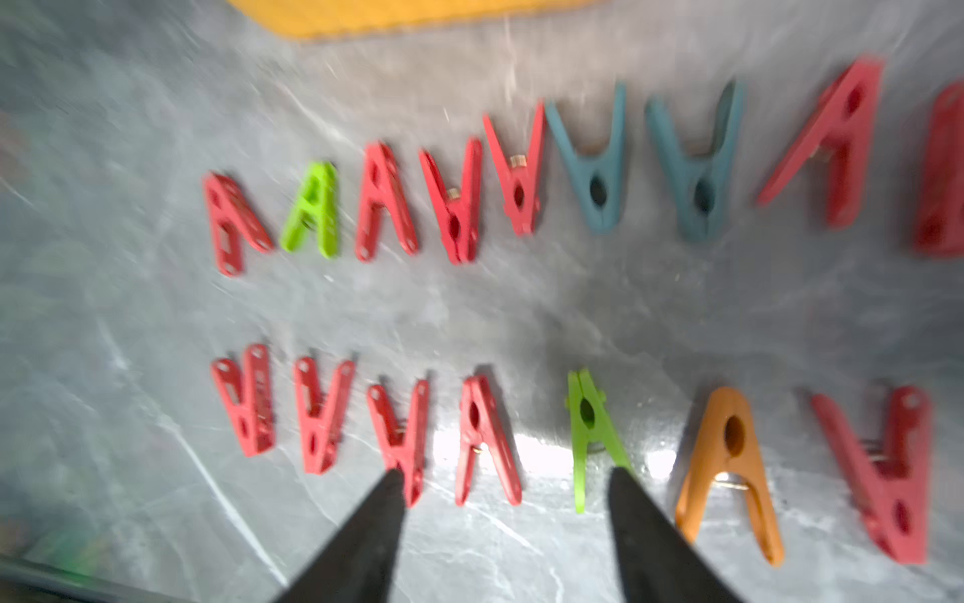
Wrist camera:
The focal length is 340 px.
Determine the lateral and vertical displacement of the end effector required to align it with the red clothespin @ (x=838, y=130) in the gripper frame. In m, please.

right: 0.124 meters, up: 0.083 meters

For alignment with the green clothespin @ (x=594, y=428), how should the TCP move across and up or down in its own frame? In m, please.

right: 0.041 meters, down: 0.023 meters

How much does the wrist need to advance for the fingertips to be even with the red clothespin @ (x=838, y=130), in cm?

7.3 centimeters

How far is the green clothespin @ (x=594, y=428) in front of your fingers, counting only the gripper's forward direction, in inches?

1.6 inches

